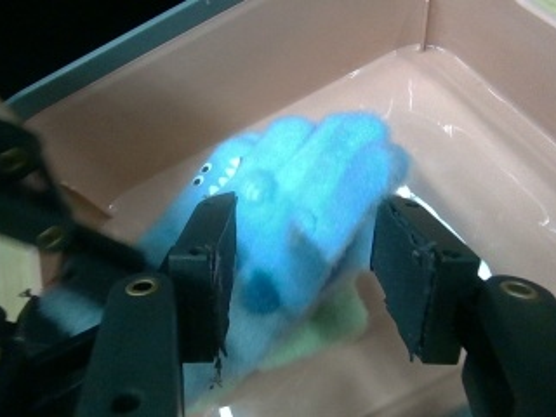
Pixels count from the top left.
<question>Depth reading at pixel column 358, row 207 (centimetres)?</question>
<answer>Approximately 12.0 centimetres.</answer>
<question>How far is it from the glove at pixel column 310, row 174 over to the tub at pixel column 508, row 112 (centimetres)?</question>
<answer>Approximately 13.8 centimetres.</answer>
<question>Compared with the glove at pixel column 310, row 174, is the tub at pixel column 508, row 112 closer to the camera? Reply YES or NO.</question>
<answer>NO.</answer>
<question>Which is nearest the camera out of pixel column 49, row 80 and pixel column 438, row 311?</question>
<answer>Pixel column 438, row 311.</answer>
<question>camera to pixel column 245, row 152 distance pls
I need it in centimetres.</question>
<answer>Approximately 15.6 centimetres.</answer>
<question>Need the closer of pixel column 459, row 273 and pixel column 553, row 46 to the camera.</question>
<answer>Pixel column 459, row 273.</answer>
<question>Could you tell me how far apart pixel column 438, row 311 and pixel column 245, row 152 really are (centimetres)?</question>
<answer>Approximately 10.3 centimetres.</answer>
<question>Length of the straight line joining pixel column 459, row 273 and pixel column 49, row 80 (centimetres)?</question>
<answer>Approximately 18.9 centimetres.</answer>
